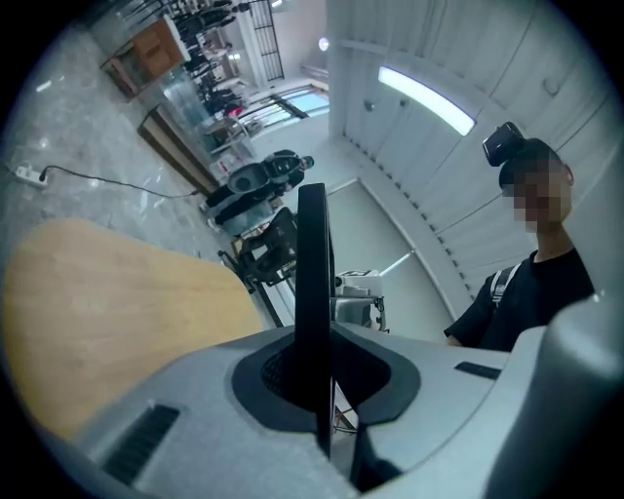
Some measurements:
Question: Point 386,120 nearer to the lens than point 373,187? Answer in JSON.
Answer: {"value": true}

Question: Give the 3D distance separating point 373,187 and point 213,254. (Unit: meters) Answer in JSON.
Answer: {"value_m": 2.62}

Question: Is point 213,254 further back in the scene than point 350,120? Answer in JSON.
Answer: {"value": false}

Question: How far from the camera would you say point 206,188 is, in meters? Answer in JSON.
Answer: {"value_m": 1.68}

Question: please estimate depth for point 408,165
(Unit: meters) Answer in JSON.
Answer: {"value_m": 1.80}

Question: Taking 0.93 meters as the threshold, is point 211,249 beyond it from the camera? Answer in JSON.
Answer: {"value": true}

